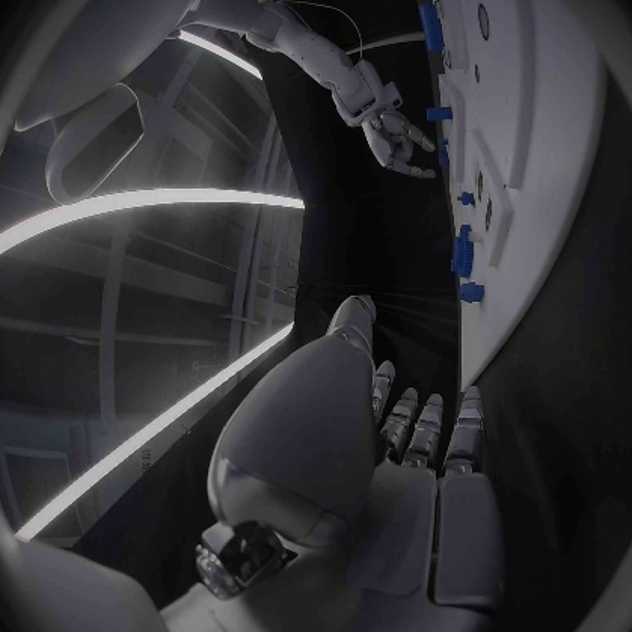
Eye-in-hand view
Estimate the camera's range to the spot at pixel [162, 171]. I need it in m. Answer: about 1.785m
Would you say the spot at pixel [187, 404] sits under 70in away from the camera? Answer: yes
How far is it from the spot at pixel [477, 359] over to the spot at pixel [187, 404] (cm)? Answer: about 167.6cm
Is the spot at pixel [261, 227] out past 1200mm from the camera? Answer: yes
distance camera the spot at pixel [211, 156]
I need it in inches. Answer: about 91.2in
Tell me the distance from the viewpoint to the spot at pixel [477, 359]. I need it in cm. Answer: about 14.5cm
